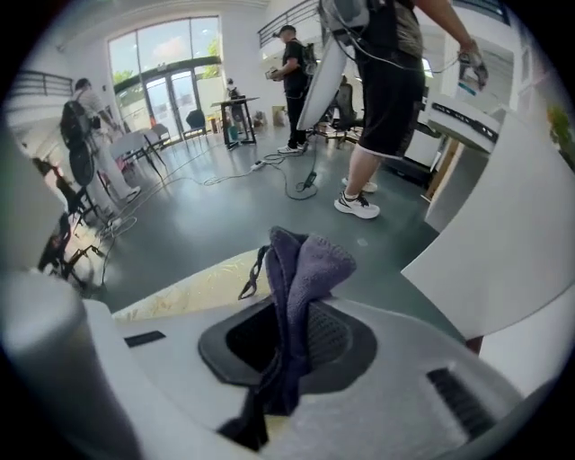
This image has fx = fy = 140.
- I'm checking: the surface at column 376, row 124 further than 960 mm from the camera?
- no
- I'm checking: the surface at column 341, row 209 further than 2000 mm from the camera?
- no
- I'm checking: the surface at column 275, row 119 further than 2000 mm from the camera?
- yes
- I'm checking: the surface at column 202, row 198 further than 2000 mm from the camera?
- no
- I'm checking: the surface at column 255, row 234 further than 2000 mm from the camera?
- no
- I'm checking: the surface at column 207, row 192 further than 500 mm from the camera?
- yes
